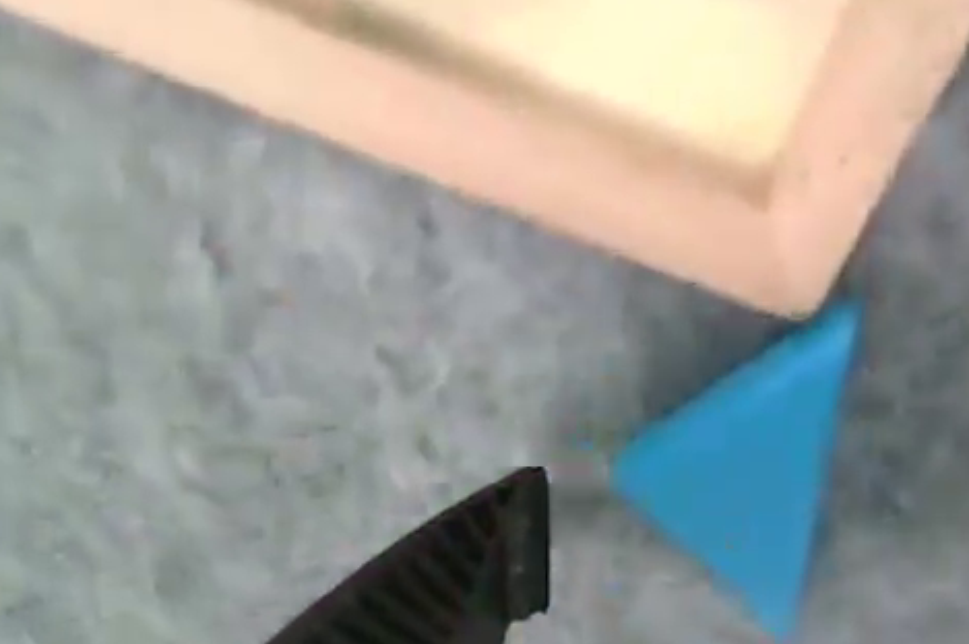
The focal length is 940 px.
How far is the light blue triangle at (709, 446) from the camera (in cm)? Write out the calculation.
Actual size ≈ 2.4 cm
Opposite edges: (643, 432), (827, 472)
Size in pixels = √((827 - 643)² + (472 - 432)²) = 188 px
Distance = focal length × actual size / size in pixels = 940 × 2.4 / 188 = 12.0 cm
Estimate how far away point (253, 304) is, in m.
0.121
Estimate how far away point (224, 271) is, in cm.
11.9
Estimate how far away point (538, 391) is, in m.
0.124
